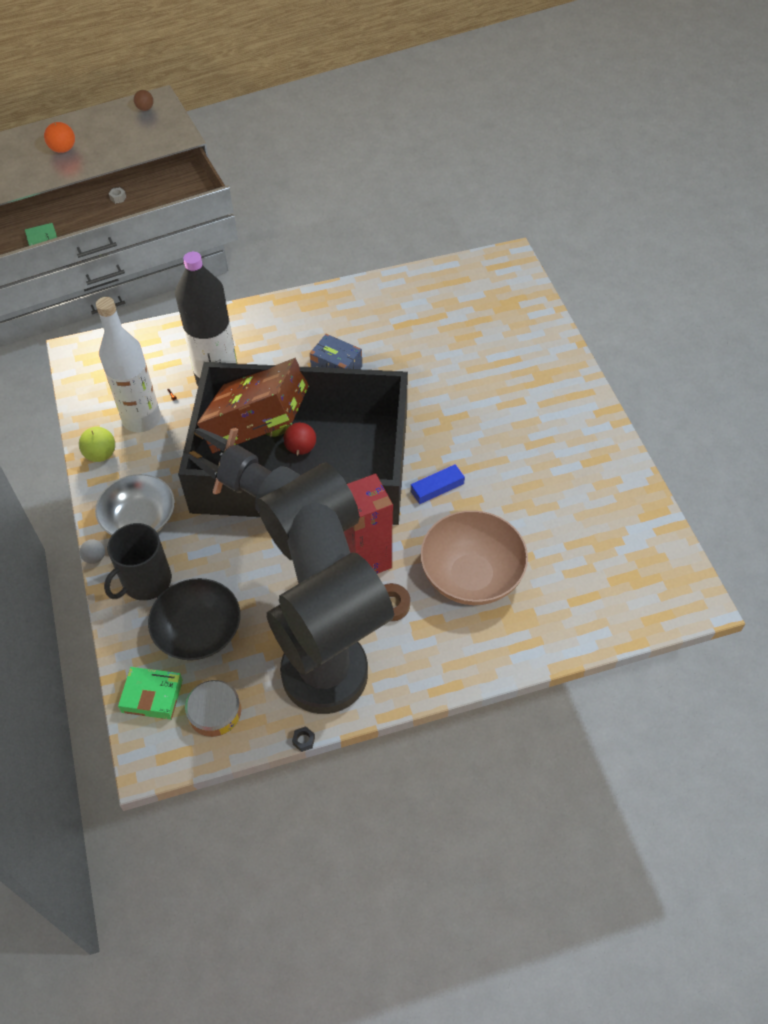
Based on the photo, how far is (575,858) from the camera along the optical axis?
220.3 centimetres

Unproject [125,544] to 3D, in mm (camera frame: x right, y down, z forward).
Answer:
(-439, 55, 1724)

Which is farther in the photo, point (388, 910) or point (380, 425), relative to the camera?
point (388, 910)

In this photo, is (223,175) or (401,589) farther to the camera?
(223,175)

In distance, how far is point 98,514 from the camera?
70.64 inches

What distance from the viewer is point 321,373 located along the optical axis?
6.139ft

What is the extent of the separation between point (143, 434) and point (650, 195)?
7.308 feet

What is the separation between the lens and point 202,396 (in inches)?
72.40

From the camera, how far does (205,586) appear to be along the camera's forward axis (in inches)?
67.84

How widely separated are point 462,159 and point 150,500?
2209mm

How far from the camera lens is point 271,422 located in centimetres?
171.5

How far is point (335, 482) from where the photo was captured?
1.50 metres

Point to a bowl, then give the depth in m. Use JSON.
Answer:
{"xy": [474, 557], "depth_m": 1.777}

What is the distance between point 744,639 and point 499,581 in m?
1.04

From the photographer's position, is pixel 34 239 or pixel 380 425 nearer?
pixel 380 425

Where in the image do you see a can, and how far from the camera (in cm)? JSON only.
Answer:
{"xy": [213, 708], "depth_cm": 158.8}

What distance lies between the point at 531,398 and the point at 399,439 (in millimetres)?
347

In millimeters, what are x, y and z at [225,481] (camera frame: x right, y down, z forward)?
(-247, -47, 1581)

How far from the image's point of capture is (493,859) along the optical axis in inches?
86.73
